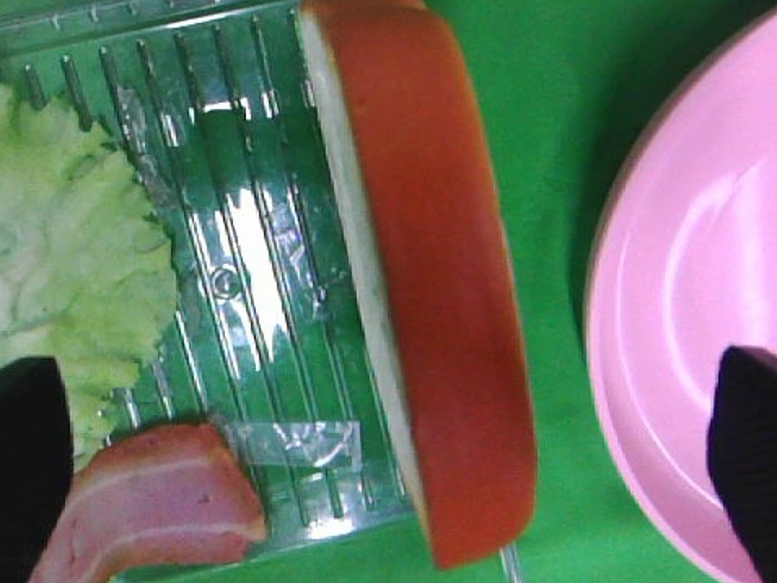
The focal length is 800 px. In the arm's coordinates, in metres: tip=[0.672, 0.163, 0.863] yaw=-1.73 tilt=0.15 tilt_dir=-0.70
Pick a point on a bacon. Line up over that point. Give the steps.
Bacon: pixel (162, 497)
Spot straight below the gripper: (388, 408)
Offset right in the image ≈ -0.058 m
Offset up in the image ≈ -0.093 m
Image right, in the arm's axes = (cos(yaw), sin(yaw)) = (cos(-1.73), sin(-1.73)) = (-0.159, -0.987)
Image up, in the arm's axes = (-sin(yaw), cos(yaw)) = (0.987, -0.159)
Move = offset right × image right + offset up × image up = -0.058 × (-0.159, -0.987) + (-0.093) × (0.987, -0.159) = (-0.083, 0.072) m
Target = tip + move = (0.672, 0.163) + (-0.083, 0.072) = (0.589, 0.235) m
Distance to move = √((-0.083)² + 0.072²) = 0.110 m
Lined up before moving (within 0.02 m)? 0.110 ≥ 0.02, so no
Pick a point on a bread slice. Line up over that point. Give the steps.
Bread slice: pixel (401, 126)
Spot straight below the gripper: (388, 408)
Offset right in the image ≈ 0.001 m
Offset up in the image ≈ 0.044 m
Image right, in the arm's axes = (cos(yaw), sin(yaw)) = (cos(-1.73), sin(-1.73)) = (-0.159, -0.987)
Image up, in the arm's axes = (-sin(yaw), cos(yaw)) = (0.987, -0.159)
Move = offset right × image right + offset up × image up = 0.001 × (-0.159, -0.987) + 0.044 × (0.987, -0.159) = (0.043, -0.008) m
Target = tip + move = (0.672, 0.163) + (0.043, -0.008) = (0.715, 0.155) m
Distance to move = √(0.043² + (-0.008)²) = 0.044 m
Lined up before moving (within 0.02 m)? 0.044 ≥ 0.02, so no
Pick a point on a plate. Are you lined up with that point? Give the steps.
Plate: pixel (756, 228)
Spot straight below the gripper: (388, 408)
Offset right in the image ≈ 0.125 m
Offset up in the image ≈ -0.005 m, ignoring height (the point only appears above the landing spot because of the viewpoint)
Image right, in the arm's axes = (cos(yaw), sin(yaw)) = (cos(-1.73), sin(-1.73)) = (-0.159, -0.987)
Image up, in the arm's axes = (-sin(yaw), cos(yaw)) = (0.987, -0.159)
Move = offset right × image right + offset up × image up = 0.125 × (-0.159, -0.987) + (-0.005) × (0.987, -0.159) = (-0.025, -0.123) m
Target = tip + move = (0.672, 0.163) + (-0.025, -0.123) = (0.647, 0.040) m
Distance to move = √((-0.025)² + (-0.123)²) = 0.126 m
Lined up (within 0.02 m)? 0.126 ≥ 0.02, so no
